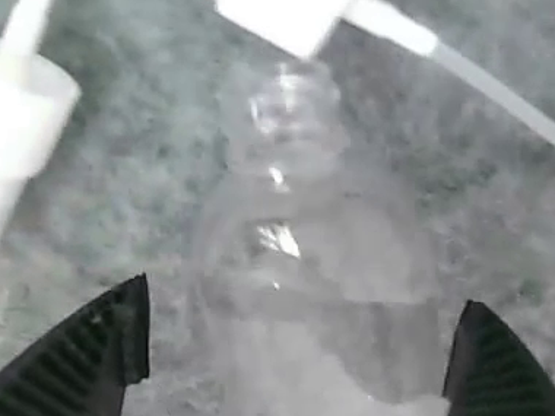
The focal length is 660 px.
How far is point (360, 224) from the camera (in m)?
0.139
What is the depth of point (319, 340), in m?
0.149
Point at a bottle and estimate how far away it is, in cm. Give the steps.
Pixel: (313, 273)
Edges: (201, 316), (434, 297)
Span in the image = √((434 − 201)² + (316 − 297)²) = 234 px
Real span ≈ 5.2 cm
Depth = focal length × real span / span in the image = 660 × 5.2 / 234 = 14.7 cm
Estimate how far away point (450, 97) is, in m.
0.130
